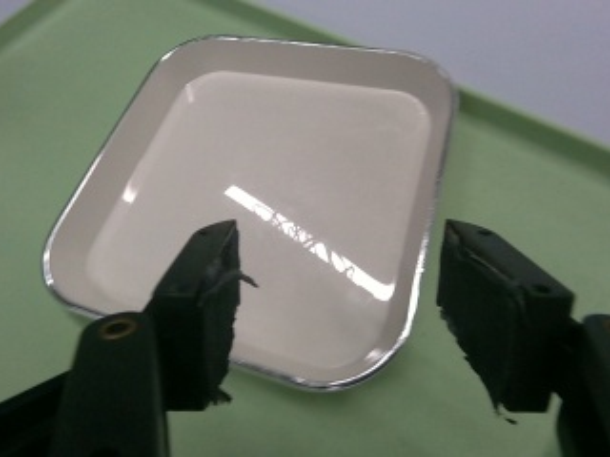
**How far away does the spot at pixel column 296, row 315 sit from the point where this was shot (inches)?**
6.3 inches

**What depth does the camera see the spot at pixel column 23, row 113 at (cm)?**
24.3 centimetres

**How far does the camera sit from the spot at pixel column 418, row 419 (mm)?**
137 millimetres

